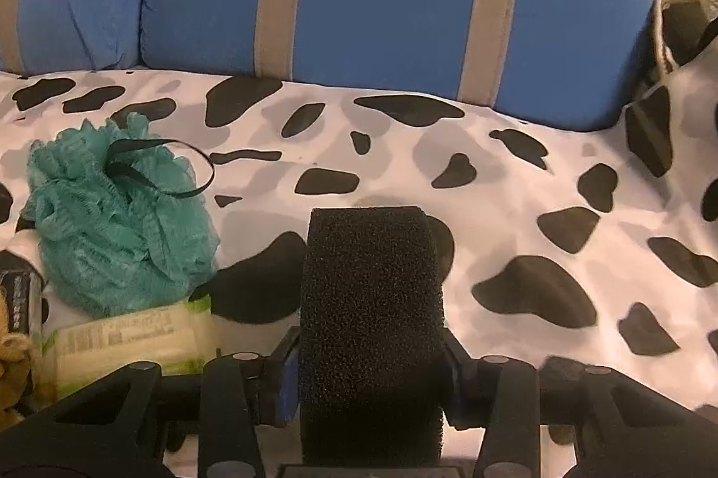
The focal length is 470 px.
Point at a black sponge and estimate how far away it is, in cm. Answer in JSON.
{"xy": [371, 325], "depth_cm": 11.6}
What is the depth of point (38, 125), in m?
0.383
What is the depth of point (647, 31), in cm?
42.1
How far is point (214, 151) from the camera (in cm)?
41.0
